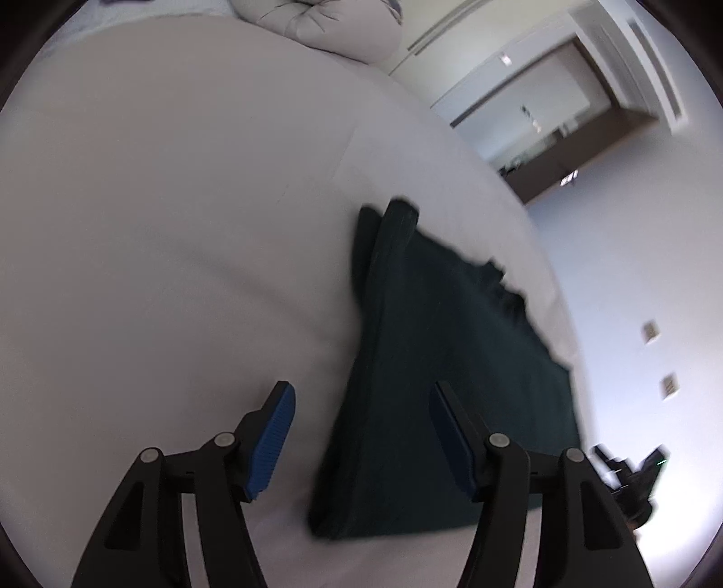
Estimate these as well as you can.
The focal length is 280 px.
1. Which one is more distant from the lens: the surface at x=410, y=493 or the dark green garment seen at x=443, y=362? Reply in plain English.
The dark green garment seen at x=443, y=362, I'd say.
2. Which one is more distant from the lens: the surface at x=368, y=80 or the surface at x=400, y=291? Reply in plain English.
The surface at x=368, y=80, I'd say.
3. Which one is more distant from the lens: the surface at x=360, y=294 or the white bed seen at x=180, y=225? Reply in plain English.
The surface at x=360, y=294, I'd say.
